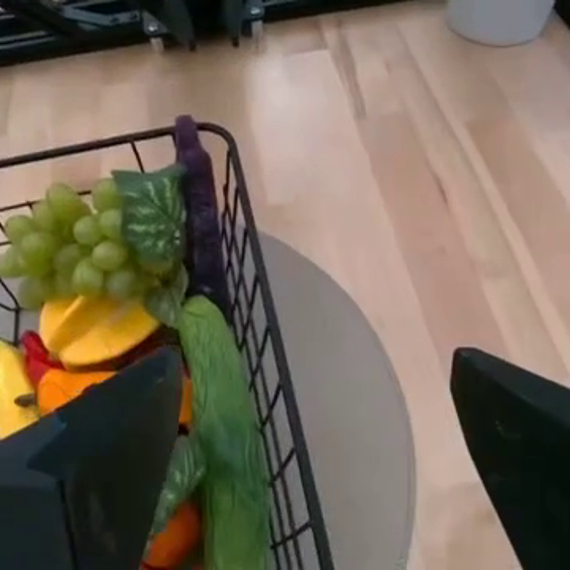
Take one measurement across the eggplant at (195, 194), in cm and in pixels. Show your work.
Real size: about 10.6 cm
Endpoints: (186, 117), (209, 296)
Apparent size = sqrt((209 - 186)^2 + (296 - 117)^2) = 180 px
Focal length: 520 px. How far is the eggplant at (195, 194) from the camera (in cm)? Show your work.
Distance from the camera = focal length * real size / apparent size = 520 * 10.6 / 180 = 30.6 cm
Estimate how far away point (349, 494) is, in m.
0.313
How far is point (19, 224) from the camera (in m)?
0.298
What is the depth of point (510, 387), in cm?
8.7
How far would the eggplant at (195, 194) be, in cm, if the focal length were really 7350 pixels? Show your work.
Distance from the camera = focal length * real size / apparent size = 7350 * 10.6 / 180 = 432.8 cm
